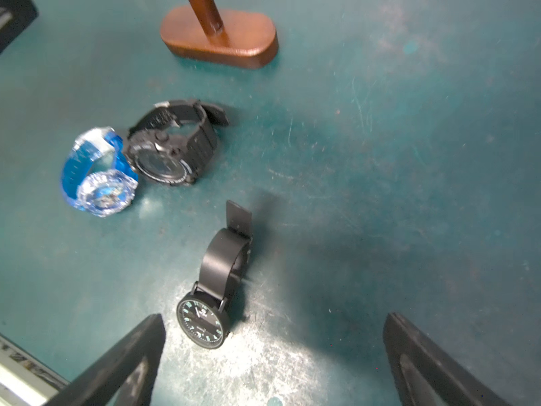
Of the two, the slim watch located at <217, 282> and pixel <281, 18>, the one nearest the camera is the slim watch located at <217, 282>.
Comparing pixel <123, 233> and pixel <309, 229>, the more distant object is pixel <123, 233>.
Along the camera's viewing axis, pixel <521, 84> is 17.5 centimetres out.
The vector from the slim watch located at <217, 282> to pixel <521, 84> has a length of 26.9 centimetres.
